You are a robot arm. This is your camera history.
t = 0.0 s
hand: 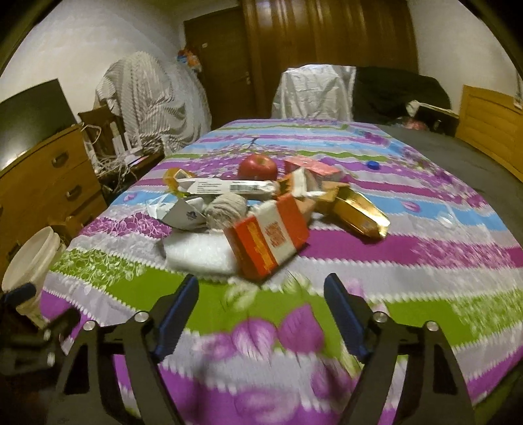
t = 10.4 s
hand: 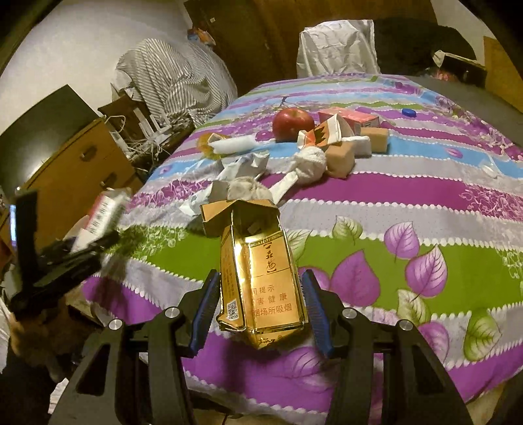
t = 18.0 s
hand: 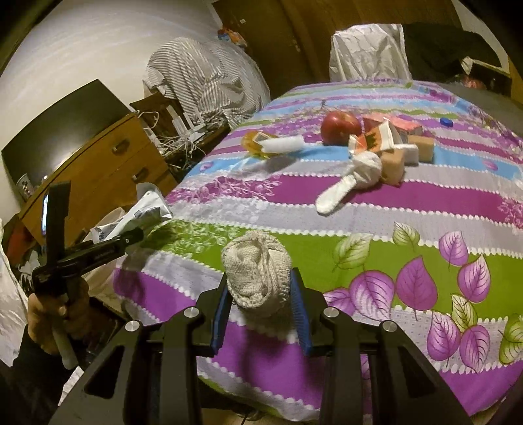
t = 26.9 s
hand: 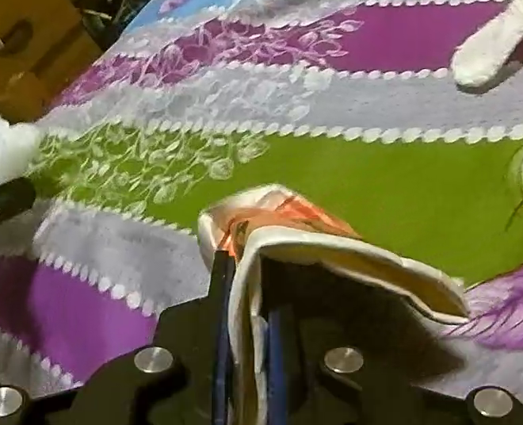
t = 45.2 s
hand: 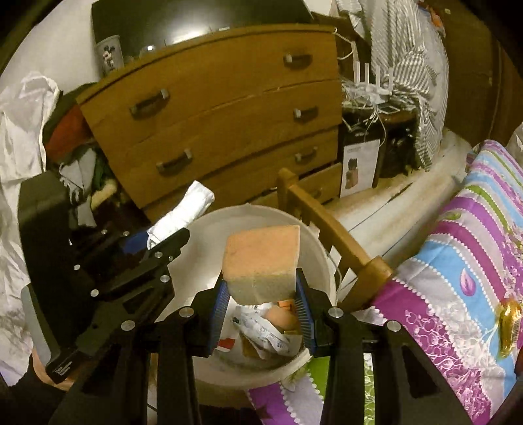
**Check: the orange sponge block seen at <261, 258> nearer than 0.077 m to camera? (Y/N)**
N

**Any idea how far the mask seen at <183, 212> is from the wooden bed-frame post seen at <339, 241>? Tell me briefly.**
Roughly 0.202 m in a straight line.

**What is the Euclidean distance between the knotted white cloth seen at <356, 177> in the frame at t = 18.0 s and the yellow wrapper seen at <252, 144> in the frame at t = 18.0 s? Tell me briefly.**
I'd say 0.247 m.

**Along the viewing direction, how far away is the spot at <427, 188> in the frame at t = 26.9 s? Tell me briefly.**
About 0.168 m.

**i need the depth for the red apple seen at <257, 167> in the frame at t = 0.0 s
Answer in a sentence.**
The red apple seen at <257, 167> in the frame at t = 0.0 s sits about 0.357 m away.

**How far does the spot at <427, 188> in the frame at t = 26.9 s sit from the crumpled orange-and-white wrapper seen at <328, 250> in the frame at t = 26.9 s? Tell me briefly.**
Around 0.074 m, point to point.

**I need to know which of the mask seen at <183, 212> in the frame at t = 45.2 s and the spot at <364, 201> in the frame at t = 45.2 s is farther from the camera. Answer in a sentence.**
I think the spot at <364, 201> in the frame at t = 45.2 s.

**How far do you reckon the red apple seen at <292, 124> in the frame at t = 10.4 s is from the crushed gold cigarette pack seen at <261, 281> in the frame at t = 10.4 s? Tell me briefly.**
It's about 0.297 m.

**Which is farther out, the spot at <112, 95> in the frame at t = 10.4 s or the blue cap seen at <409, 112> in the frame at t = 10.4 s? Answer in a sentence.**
The spot at <112, 95> in the frame at t = 10.4 s is more distant.

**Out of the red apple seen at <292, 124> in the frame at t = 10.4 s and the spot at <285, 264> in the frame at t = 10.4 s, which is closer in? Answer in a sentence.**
The nearer one is the spot at <285, 264> in the frame at t = 10.4 s.

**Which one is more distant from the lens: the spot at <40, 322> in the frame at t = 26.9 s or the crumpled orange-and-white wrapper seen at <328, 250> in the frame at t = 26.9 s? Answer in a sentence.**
It would be the spot at <40, 322> in the frame at t = 26.9 s.

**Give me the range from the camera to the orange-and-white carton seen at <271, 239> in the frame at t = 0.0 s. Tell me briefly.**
Its depth is about 0.199 m.

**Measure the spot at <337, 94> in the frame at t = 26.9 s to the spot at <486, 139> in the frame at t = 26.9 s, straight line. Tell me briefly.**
Straight line: 0.085 m.

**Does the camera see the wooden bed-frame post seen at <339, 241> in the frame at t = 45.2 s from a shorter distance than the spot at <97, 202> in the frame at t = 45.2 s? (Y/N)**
Y

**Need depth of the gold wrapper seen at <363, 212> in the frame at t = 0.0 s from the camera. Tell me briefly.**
About 0.227 m.

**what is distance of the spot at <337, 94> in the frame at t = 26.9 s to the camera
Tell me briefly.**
Maybe 0.231 m.

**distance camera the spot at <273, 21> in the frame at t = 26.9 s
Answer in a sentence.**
The spot at <273, 21> in the frame at t = 26.9 s sits about 0.311 m away.

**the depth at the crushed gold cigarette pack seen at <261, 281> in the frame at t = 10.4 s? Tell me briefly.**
Approximately 0.108 m.

